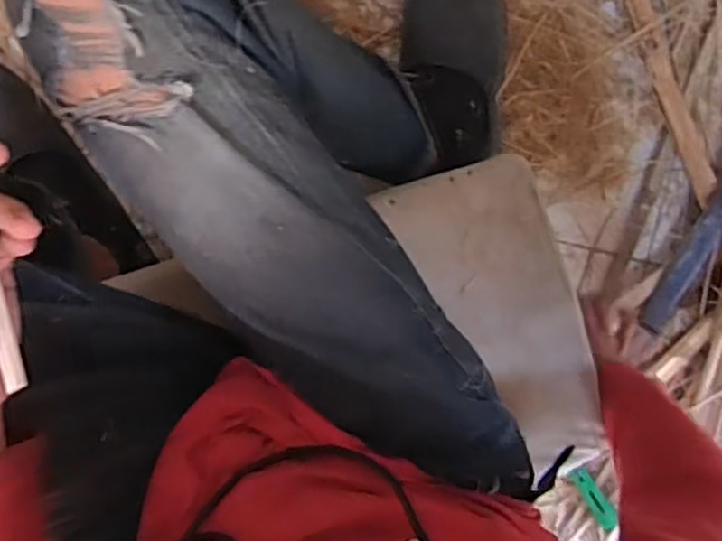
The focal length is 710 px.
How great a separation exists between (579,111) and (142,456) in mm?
646

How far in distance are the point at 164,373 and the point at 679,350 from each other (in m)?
0.628

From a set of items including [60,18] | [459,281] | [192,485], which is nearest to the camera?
[60,18]

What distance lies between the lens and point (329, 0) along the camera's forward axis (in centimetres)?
85.2

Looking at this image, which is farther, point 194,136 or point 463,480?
point 463,480

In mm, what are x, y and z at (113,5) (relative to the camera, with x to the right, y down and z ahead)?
(-139, -149, 404)

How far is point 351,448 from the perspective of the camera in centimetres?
50.7

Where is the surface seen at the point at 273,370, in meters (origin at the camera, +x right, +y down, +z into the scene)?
(-0.064, 0.074, 0.523)

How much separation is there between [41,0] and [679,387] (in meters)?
0.846

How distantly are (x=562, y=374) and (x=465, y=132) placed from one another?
295 millimetres

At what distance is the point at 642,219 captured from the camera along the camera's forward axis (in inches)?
35.27

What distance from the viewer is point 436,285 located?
667 millimetres

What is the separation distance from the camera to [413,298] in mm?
504

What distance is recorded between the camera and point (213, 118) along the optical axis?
1.415 feet

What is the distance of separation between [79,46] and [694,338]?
75.6 cm

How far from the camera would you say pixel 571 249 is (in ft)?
2.944

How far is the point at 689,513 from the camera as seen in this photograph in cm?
49.0

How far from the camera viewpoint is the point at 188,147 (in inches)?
16.64

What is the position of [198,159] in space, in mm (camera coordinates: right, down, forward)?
(-97, -66, 426)

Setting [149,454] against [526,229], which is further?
[526,229]

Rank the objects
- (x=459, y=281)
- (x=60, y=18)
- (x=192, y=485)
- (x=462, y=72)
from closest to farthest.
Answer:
1. (x=60, y=18)
2. (x=192, y=485)
3. (x=459, y=281)
4. (x=462, y=72)

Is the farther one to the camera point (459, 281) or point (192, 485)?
point (459, 281)

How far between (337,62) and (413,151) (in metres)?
0.149
